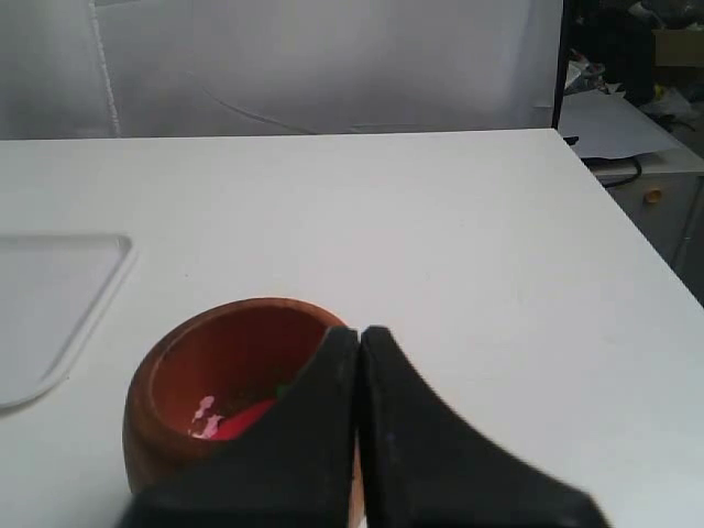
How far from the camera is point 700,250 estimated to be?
102.9 cm

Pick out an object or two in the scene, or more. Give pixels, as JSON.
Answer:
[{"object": "mortar", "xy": [226, 375]}]

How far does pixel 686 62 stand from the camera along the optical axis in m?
3.007

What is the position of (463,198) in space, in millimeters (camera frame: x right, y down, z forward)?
(117, -44, 560)

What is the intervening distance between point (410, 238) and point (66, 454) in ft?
1.023

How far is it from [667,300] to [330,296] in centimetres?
25.9

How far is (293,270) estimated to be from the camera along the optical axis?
0.459 meters

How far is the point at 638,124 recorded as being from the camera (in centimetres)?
106.7

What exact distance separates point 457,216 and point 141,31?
50.4 cm

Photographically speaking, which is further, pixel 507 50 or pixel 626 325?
pixel 507 50

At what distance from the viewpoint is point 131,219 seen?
530mm

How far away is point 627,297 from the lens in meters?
0.424

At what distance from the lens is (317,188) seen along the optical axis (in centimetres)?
58.2

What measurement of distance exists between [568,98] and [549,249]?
2.721 ft

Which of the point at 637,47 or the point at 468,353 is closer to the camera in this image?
the point at 468,353

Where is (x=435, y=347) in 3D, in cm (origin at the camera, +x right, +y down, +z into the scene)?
(5.9, 7.4, 38.0)

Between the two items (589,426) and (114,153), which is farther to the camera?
(114,153)

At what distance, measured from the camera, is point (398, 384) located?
0.298 feet
